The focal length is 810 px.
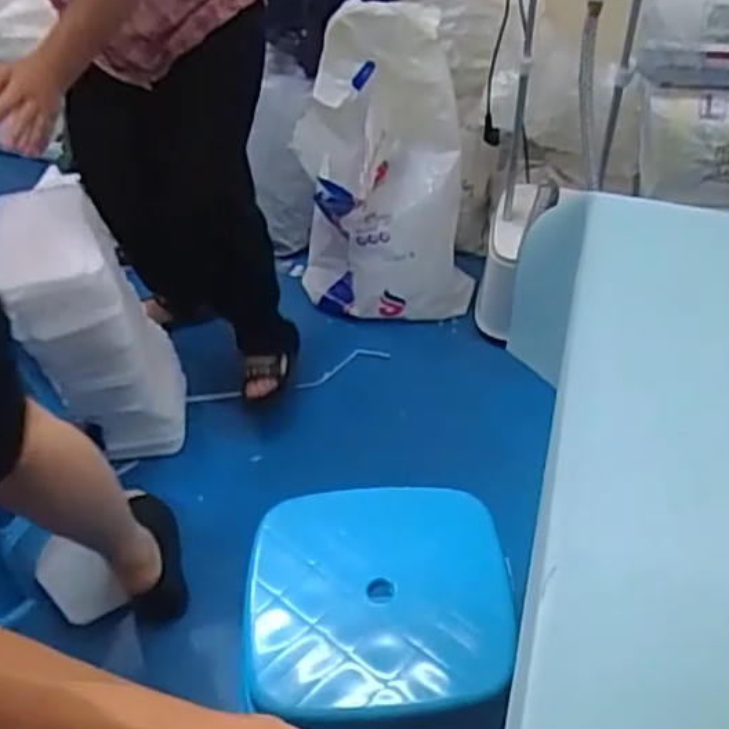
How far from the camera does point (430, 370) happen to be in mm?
1825

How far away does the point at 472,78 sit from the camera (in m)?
1.830

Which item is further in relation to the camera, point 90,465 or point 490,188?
point 490,188

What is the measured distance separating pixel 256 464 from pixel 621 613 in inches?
47.10

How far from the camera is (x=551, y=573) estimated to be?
0.503 metres

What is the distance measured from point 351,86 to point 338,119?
0.235 ft

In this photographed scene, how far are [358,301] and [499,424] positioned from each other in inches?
16.72

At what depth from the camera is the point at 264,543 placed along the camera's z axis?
2.926 ft

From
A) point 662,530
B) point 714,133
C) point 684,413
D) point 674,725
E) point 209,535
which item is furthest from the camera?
point 209,535

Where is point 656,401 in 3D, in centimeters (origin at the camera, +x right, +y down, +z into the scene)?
(22.6, 2.8, 60.7)

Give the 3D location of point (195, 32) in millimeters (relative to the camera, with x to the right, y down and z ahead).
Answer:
(-247, -493, 1294)

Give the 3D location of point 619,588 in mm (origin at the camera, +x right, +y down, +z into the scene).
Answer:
(164, 145, 499)

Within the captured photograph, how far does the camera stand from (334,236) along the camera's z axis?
73.09 inches

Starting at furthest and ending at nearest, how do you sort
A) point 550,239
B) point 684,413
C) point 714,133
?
point 714,133 > point 550,239 > point 684,413

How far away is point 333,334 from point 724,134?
0.949 metres

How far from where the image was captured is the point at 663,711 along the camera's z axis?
1.488 feet

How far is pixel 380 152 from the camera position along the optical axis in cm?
173.9

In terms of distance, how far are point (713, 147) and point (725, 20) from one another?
215mm

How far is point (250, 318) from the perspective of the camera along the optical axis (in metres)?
1.803

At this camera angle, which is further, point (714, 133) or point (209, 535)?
point (209, 535)

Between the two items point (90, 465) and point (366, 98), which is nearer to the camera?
point (90, 465)

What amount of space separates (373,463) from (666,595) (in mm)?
1261

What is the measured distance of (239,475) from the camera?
1.628m
